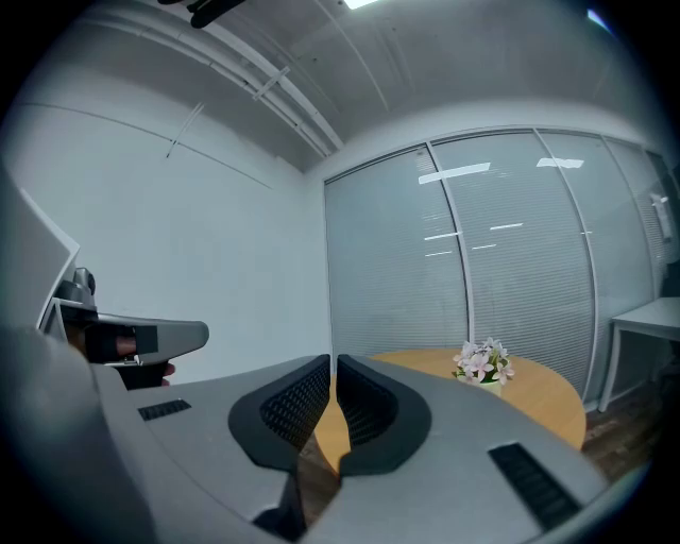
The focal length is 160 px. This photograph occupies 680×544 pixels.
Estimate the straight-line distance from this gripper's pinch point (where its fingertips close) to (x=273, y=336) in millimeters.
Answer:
1106

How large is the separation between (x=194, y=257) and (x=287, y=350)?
875 millimetres

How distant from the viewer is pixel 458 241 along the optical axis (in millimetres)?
935

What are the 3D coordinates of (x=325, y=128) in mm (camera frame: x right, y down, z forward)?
(-132, -1276, 1134)

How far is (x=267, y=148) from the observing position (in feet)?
3.789

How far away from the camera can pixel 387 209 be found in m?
1.191

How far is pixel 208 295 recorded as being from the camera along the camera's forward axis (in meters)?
0.707

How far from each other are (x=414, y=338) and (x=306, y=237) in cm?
126.1

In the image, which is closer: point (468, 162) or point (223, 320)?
point (223, 320)

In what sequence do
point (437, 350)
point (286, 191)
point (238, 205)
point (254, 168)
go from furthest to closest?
point (286, 191)
point (254, 168)
point (238, 205)
point (437, 350)

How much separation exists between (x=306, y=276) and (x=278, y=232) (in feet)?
1.512

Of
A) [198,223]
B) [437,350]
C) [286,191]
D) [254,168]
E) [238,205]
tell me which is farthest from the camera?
[286,191]

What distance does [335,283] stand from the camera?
1351mm

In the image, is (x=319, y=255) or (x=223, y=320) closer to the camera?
(x=223, y=320)

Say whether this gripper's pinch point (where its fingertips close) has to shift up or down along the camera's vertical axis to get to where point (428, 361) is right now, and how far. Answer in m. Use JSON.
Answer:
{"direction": "down", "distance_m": 0.390}

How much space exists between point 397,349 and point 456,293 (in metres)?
0.558

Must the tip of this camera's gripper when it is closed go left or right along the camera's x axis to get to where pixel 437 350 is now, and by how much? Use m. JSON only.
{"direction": "right", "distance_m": 0.575}

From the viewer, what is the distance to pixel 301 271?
1390 millimetres

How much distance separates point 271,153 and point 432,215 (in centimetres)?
146.3

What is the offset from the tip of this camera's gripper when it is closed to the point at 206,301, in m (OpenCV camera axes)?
(-0.695, 0.099, 0.586)

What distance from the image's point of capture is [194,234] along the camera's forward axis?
669mm

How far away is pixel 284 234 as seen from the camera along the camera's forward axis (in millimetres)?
1264

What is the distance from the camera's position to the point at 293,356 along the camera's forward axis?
1143 millimetres

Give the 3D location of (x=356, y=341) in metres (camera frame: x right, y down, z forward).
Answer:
(0.126, 0.552, 1.215)

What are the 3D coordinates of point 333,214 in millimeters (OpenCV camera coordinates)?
(-69, -536, 1425)

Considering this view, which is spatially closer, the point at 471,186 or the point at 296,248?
the point at 471,186

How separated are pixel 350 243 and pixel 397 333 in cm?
78.9
